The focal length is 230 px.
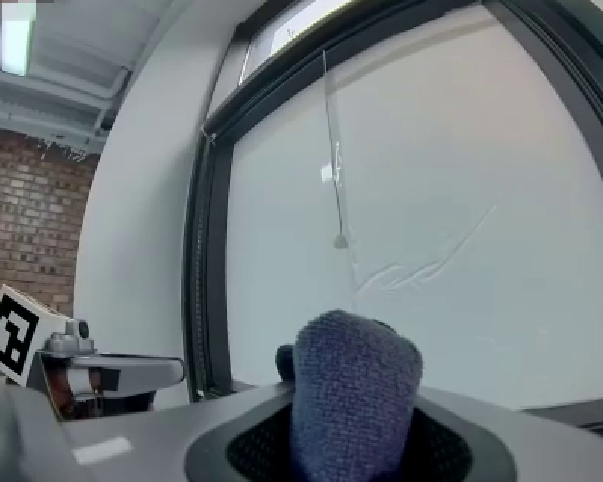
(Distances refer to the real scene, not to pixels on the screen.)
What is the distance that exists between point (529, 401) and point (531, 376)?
3.2 cm

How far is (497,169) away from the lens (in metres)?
0.234

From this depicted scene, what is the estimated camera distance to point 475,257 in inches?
9.29

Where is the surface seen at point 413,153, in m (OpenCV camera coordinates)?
(0.171, -0.145, 0.329)

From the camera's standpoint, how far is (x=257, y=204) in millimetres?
591

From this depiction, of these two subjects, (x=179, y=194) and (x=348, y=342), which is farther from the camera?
(x=179, y=194)

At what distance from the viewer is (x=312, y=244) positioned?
1.426 feet

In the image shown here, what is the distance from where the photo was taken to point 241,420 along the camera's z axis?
63 mm

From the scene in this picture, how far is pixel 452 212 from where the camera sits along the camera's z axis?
0.883ft

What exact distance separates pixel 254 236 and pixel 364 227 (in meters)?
0.302

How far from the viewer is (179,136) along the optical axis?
0.742 m

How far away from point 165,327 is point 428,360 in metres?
0.628

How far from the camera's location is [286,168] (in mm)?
540

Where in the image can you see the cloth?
[349, 414]

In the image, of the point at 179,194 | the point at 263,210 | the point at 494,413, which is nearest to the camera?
the point at 494,413

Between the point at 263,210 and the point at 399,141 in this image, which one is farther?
the point at 263,210

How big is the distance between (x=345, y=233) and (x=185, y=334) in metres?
0.501

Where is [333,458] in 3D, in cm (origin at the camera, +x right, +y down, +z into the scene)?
(0.6, 6.8, 5.3)
